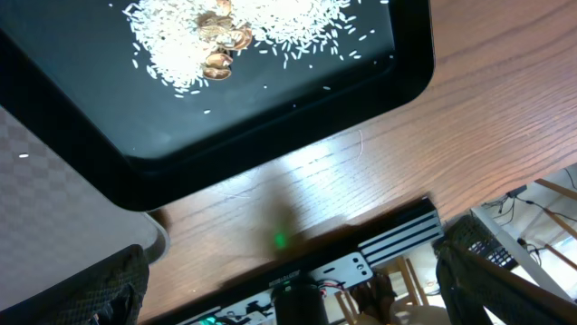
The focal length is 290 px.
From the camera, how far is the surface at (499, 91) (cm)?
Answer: About 28.3 cm
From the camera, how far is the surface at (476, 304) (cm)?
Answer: About 7.3 cm
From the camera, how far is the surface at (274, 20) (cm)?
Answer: About 20.9 cm
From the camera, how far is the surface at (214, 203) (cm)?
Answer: About 31.1 cm
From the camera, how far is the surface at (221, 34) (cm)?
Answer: About 20.7 cm
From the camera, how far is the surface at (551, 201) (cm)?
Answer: About 168.7 cm
